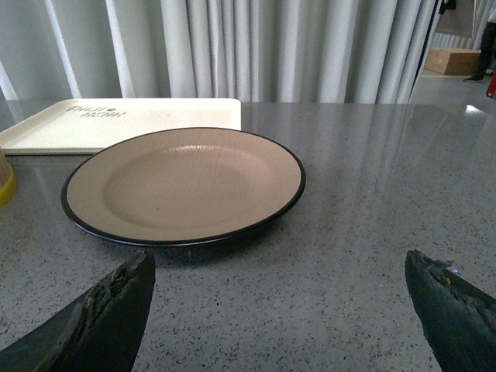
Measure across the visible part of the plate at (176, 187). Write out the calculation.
Physical size: about 21.5 cm
Edge pixels: (61, 196), (304, 177)
Apparent size = sqrt((304 - 61)^2 + (196 - 177)^2) = 244 px
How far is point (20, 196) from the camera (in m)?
0.349
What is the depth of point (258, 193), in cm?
31.0
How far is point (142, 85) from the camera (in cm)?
69.2
